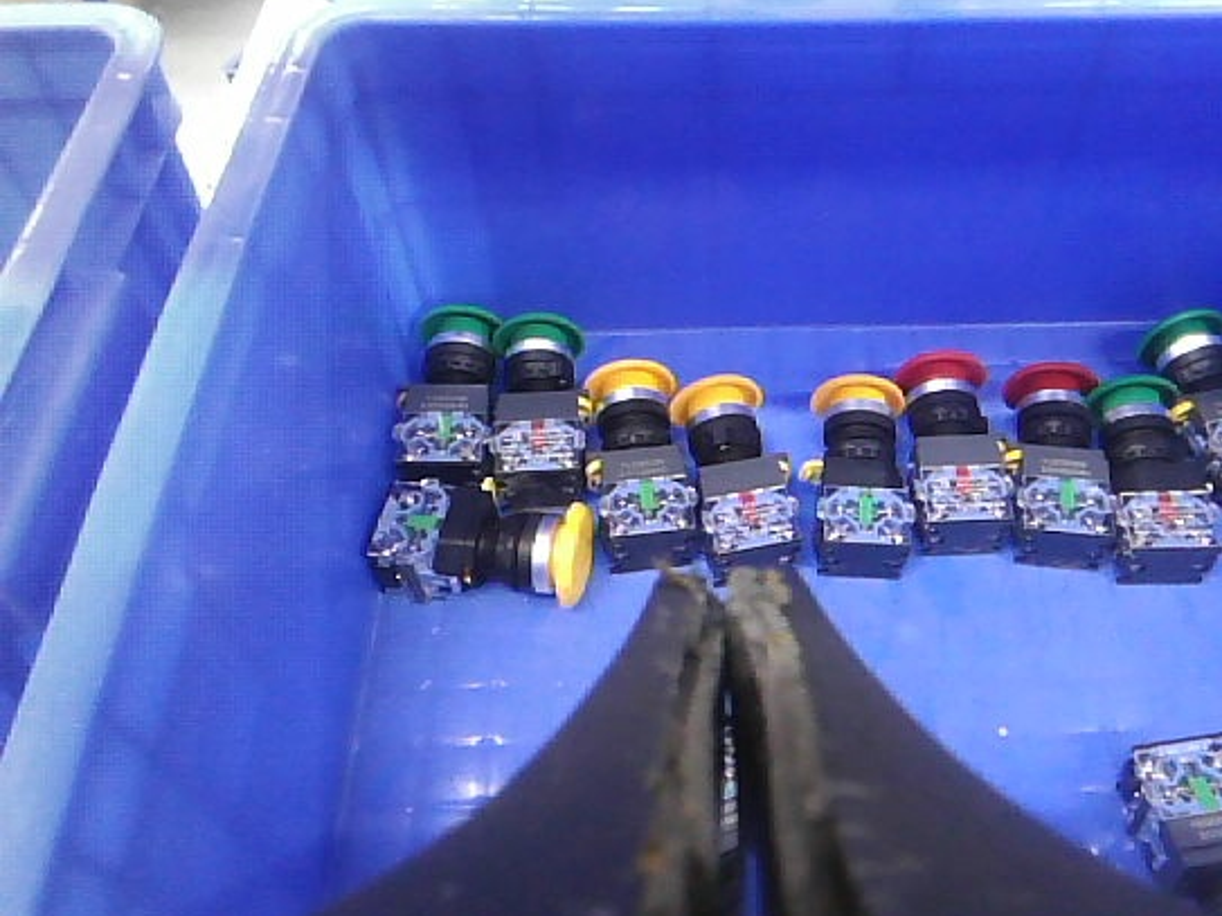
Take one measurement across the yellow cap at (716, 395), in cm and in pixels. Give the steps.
Real size ~ 3.5 cm
Edges: (671, 407), (756, 385)
Apparent size = sqrt((756 - 671)**2 + (407 - 385)**2) = 88 px
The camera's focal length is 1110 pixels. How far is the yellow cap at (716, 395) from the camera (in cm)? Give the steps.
Depth = focal length * real size / apparent size = 1110 * 3.5 / 88 = 44.1 cm
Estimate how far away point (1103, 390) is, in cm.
44.3
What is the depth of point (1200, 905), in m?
0.34
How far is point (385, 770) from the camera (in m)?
0.37
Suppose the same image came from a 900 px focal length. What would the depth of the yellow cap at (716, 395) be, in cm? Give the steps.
Depth = focal length * real size / apparent size = 900 * 3.5 / 88 = 35.8 cm
